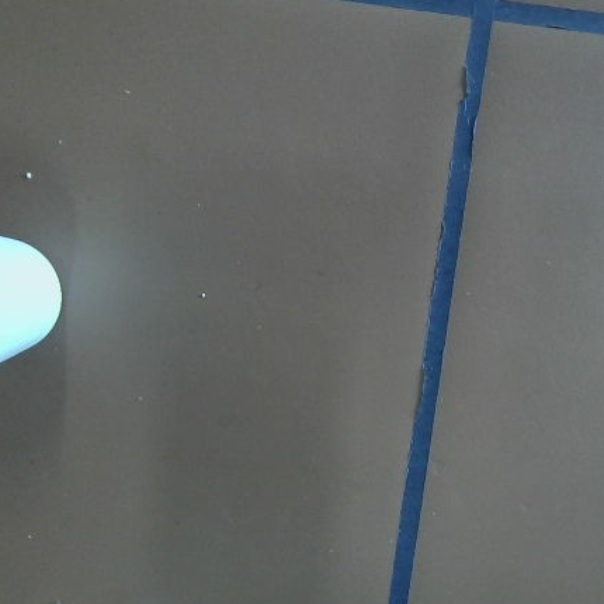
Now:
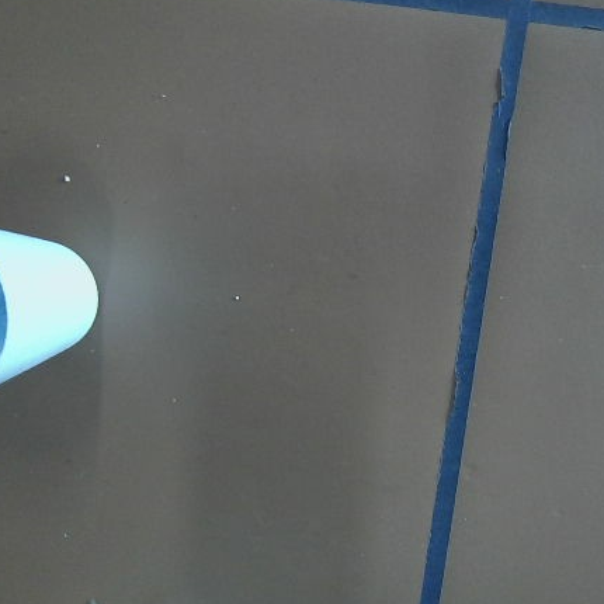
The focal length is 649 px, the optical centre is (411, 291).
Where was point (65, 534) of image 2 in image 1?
[29, 536]
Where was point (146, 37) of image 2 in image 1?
[109, 32]
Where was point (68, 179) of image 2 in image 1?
[29, 175]
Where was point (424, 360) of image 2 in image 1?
[392, 356]
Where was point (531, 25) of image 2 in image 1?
[496, 24]
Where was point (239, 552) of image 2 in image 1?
[207, 551]
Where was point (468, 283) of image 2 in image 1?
[435, 279]
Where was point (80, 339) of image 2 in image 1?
[43, 338]
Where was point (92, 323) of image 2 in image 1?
[55, 322]
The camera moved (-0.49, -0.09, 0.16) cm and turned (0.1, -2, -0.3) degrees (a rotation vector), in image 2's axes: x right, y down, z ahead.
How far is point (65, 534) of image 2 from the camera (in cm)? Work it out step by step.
In image 1: (29, 536)
Lens distortion: small
With the camera's turn undone = (29, 536) rotated by (-0.1, 2, 0.3) degrees = (57, 531)
Parallax in x = 57 - 65 = -8 px, too small to triangulate
Depth by eye ≈ 34.5 cm
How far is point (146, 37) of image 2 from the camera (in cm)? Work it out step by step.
In image 1: (109, 32)
Lens distortion: small
With the camera's turn undone = (109, 32) rotated by (-0.1, 2, 0.3) degrees = (138, 36)
Parallax in x = 138 - 146 = -8 px, too small to triangulate
Depth by eye ≈ 32.4 cm
